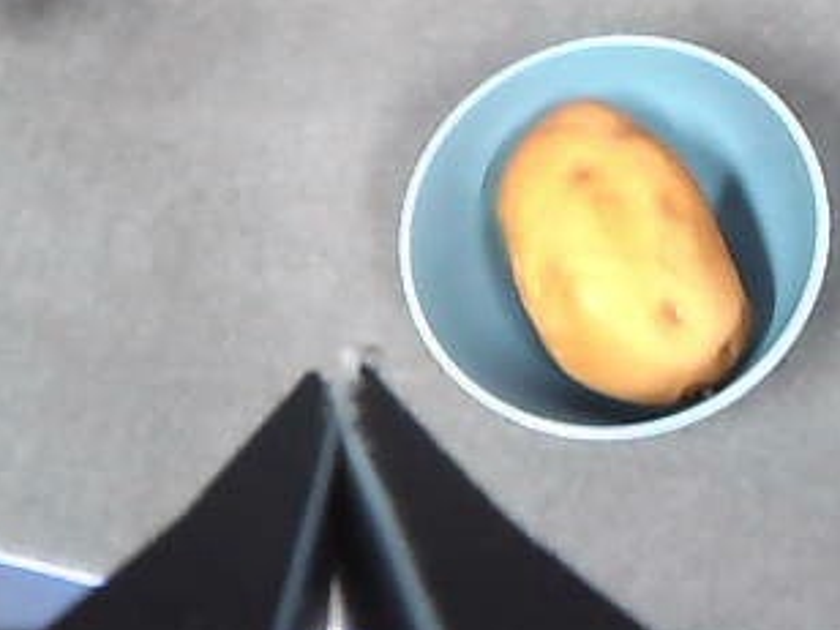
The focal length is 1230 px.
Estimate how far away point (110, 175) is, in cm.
49.4
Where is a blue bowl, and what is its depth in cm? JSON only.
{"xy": [699, 99], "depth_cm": 37.5}
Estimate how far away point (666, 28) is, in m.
0.427
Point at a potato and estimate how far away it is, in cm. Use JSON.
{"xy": [620, 263], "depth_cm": 34.2}
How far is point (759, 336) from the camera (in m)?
0.357
